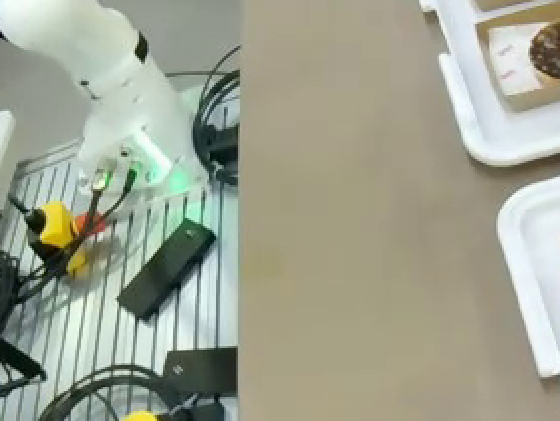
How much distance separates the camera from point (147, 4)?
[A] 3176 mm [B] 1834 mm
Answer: [A] 3176 mm
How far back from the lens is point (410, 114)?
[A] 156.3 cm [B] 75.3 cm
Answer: [B] 75.3 cm
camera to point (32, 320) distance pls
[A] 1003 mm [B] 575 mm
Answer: [A] 1003 mm
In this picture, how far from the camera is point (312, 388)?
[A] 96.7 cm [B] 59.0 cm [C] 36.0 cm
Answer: [B] 59.0 cm
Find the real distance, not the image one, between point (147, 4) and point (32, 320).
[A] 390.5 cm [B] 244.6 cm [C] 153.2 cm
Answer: [B] 244.6 cm
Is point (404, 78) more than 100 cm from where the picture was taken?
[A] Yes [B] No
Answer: [B] No
